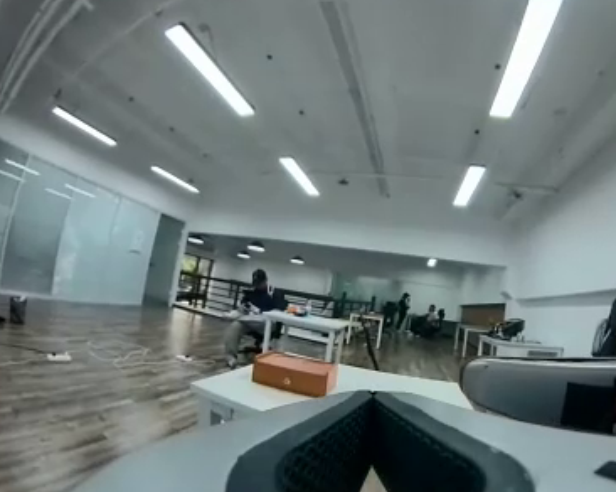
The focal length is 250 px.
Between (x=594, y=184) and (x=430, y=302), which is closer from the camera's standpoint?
(x=594, y=184)

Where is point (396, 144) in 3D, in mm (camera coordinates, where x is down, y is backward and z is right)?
(-1547, -3525, 1256)

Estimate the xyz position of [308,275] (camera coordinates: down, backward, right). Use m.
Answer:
(0.721, -6.298, 0.009)

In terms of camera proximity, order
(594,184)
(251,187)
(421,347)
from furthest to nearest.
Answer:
(251,187), (421,347), (594,184)

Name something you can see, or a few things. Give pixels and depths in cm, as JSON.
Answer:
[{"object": "orange box", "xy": [295, 374], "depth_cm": 70.9}]

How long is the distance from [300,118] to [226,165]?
2704 mm

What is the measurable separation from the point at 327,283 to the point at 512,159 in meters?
4.65

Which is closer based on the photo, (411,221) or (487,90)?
(487,90)

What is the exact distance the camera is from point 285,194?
601.2 centimetres

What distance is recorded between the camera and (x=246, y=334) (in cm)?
316.7

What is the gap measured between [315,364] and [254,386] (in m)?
0.20

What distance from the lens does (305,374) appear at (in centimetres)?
69.9

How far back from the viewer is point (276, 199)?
6.06m

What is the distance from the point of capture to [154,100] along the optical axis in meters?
3.88

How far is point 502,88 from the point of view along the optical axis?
1.44m

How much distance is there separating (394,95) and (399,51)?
612mm

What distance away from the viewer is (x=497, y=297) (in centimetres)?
458.3

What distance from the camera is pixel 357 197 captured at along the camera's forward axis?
5401mm
